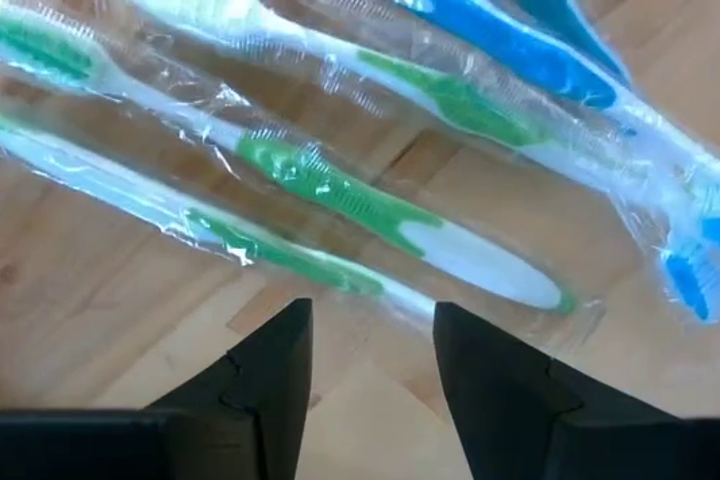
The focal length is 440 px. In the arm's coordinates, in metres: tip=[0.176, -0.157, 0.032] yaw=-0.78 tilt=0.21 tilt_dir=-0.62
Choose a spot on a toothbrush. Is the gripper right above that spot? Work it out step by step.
Toothbrush: pixel (89, 173)
Where the gripper would land: (344, 279)
Gap right in the image ≈ -0.068 m
Gap up in the image ≈ 0.036 m
Image right, in the arm's axes = (cos(yaw), sin(yaw)) = (cos(-0.78), sin(-0.78)) = (0.711, -0.703)
Image up, in the arm's axes = (-sin(yaw), cos(yaw)) = (0.703, 0.711)
Move = gap right × image right + gap up × image up = -0.068 × (0.711, -0.703) + 0.036 × (0.703, 0.711) = (-0.023, 0.073) m
Target = tip + move = (0.176, -0.157) + (-0.023, 0.073) = (0.153, -0.084) m
Length of the move = √((-0.023)² + 0.073²) = 0.077 m
Lined up (within 0.02 m)? 0.077 ≥ 0.02, so no
